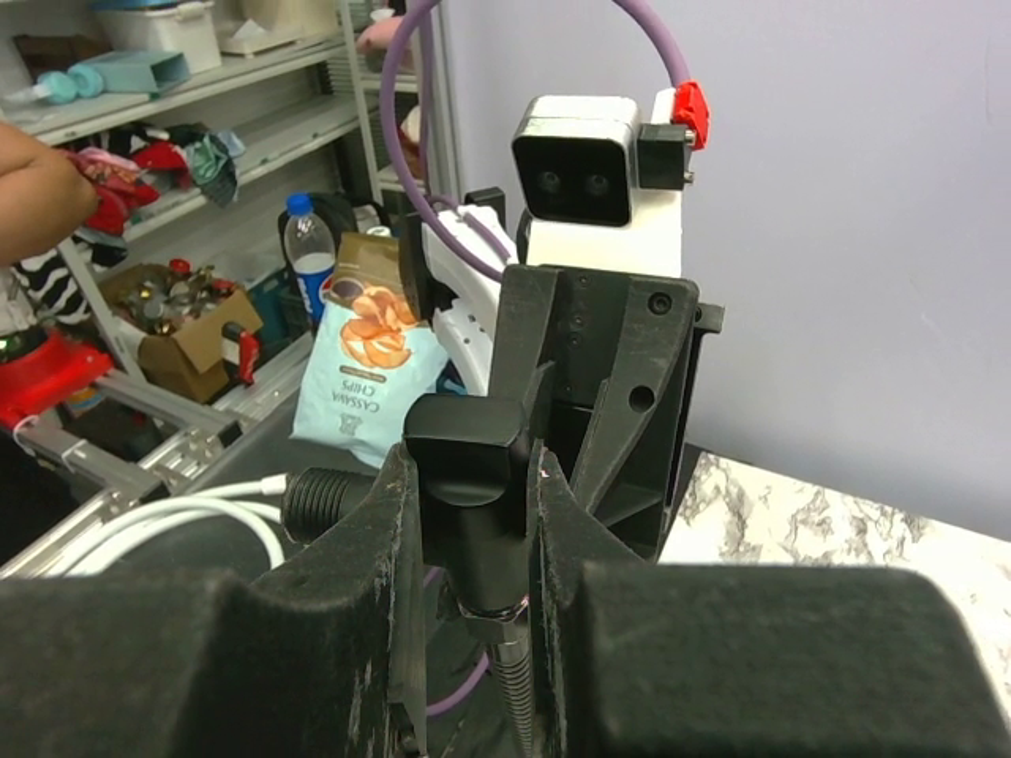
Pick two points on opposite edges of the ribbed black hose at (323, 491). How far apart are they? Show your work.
Actual span ≈ 2.0 cm
Edge pixels: (283, 525), (347, 472)
Span in pixels = √((347 − 283)² + (525 − 472)²) = 83 px
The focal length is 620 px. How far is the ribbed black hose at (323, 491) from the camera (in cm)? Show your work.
Distance from the camera = focal length × actual span / span in pixels = 620 × 2.0 / 83 = 14.9 cm
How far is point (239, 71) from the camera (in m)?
2.011
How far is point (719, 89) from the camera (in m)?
0.542
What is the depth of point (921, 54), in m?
0.462
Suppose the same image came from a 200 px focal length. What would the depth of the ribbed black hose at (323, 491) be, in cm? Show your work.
Distance from the camera = focal length × actual span / span in pixels = 200 × 2.0 / 83 = 4.8 cm
